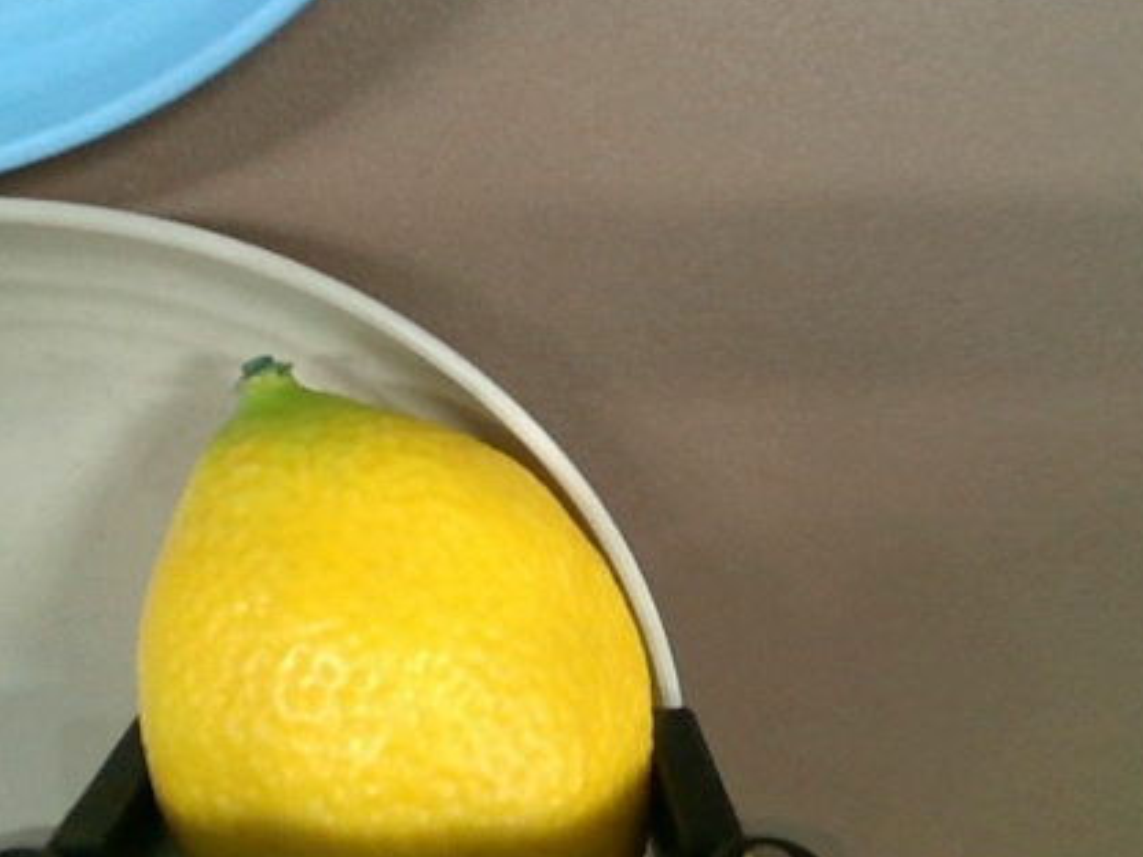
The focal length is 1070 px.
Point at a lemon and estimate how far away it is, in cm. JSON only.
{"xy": [399, 682], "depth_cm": 11.6}
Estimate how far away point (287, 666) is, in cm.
11.7
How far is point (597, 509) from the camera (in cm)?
14.9
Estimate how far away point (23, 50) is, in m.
0.14
